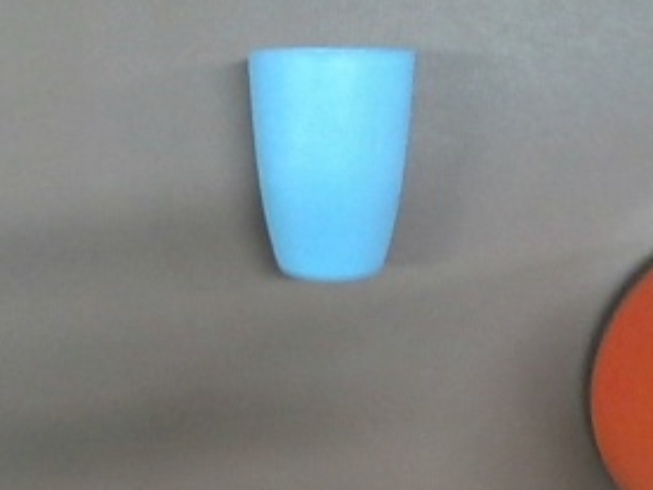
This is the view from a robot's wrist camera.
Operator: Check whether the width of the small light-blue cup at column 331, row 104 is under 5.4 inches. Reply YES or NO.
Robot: YES
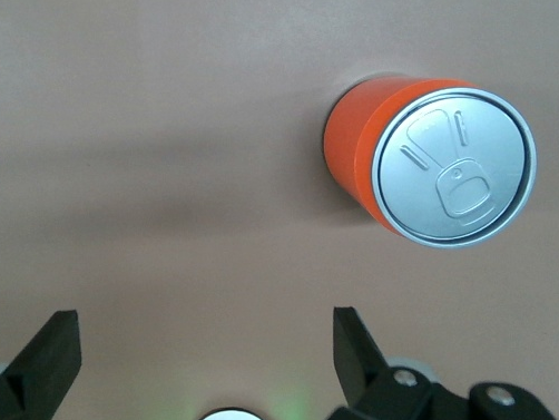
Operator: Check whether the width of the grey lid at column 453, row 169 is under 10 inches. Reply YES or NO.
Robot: YES
